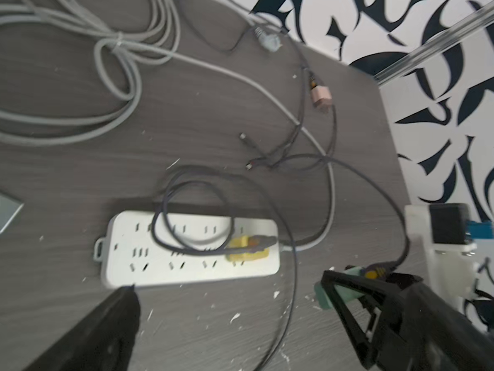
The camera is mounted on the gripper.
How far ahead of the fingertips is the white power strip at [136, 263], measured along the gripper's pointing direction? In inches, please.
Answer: 6.1
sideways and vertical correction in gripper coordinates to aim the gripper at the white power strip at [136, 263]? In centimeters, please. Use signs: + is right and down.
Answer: -14.2, 15.5
